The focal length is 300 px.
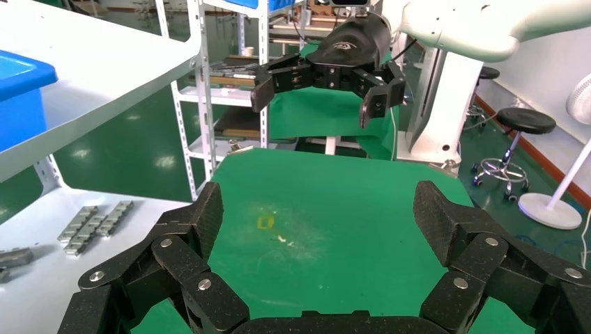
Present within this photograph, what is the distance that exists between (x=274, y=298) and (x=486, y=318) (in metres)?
0.329

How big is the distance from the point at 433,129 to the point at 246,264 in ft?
6.316

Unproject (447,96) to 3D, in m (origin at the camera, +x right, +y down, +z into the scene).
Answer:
(0.979, -0.483, 1.958)

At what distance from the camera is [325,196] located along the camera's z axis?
0.685m

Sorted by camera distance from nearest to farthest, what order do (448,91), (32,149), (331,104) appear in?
1. (32,149)
2. (331,104)
3. (448,91)

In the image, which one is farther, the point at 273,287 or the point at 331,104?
the point at 331,104

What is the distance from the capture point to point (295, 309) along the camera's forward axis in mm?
455

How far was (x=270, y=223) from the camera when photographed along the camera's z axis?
1.985ft

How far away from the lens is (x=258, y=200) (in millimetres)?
662

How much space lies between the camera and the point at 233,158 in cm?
79.2

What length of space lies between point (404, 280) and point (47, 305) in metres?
0.652

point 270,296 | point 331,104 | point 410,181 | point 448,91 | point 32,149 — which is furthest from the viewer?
point 448,91

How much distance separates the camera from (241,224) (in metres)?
0.597

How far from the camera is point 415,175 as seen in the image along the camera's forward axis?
0.778 m

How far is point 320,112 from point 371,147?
33.1cm

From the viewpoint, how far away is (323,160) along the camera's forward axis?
2.655ft

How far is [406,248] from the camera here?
57.2 cm

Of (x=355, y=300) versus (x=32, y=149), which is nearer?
(x=32, y=149)

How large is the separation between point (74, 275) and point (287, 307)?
1.540ft

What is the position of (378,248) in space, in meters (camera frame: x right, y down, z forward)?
(0.155, 0.147, 0.568)

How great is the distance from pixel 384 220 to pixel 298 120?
930mm

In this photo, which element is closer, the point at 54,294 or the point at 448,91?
the point at 54,294

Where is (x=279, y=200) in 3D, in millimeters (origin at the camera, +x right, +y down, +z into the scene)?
(-37, 66, 663)
